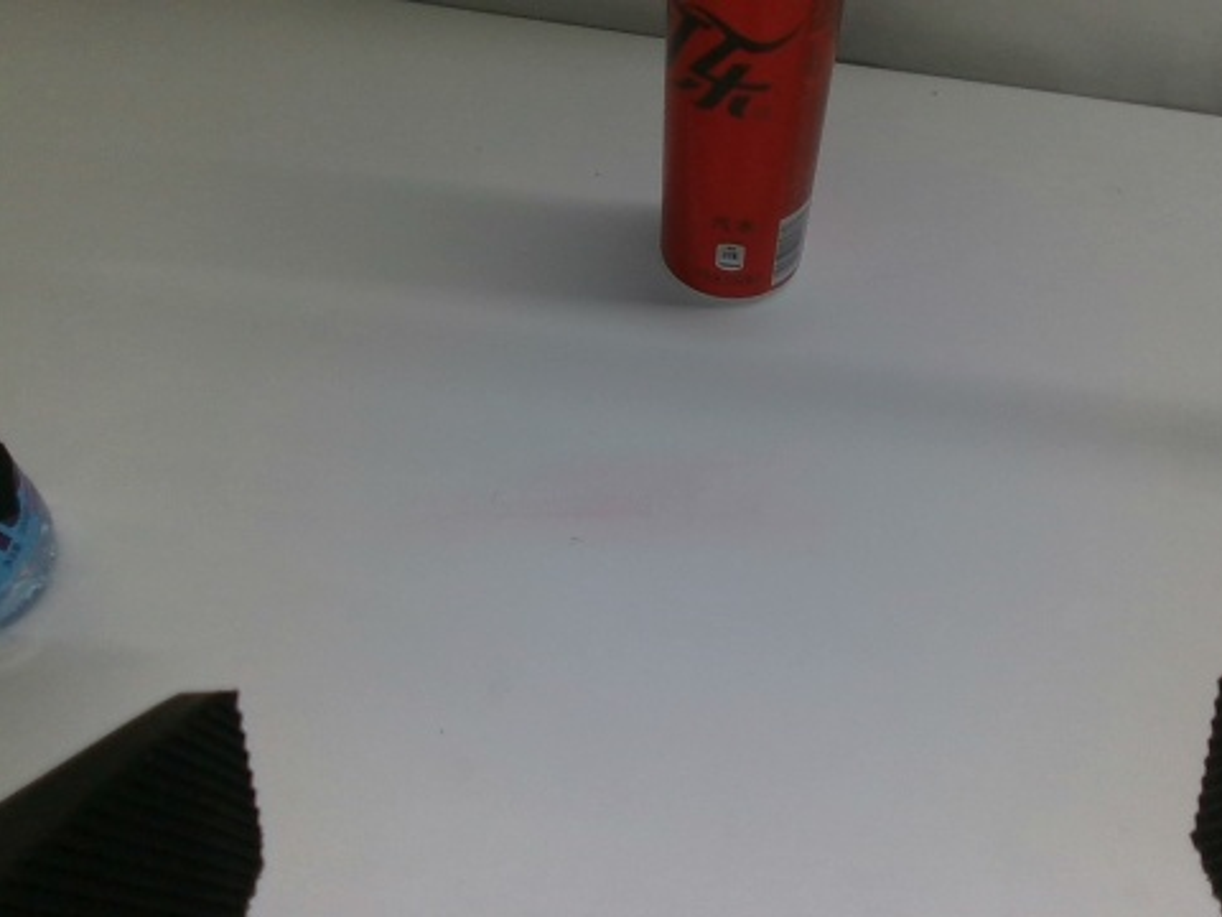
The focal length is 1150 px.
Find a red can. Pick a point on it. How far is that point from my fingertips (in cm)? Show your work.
Where the fingertips would meet: at (741, 775), depth ≈ 11.9 cm
Red can: at (749, 47), depth ≈ 35.4 cm
Ahead = object depth - fingertip depth = 35.4 - 11.9 = 23.5 cm
Right of the fingertips ≈ 1.7 cm
Down from the fingertips ≈ -16.0 cm
Distance = sqrt(ahead^2 + right^2 + down^2) = sqrt(23.5^2 + 1.7^2 + (-16.0)^2) = 28.5 cm
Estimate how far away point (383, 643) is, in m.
0.366
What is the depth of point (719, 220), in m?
0.420
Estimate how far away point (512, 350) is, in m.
0.440
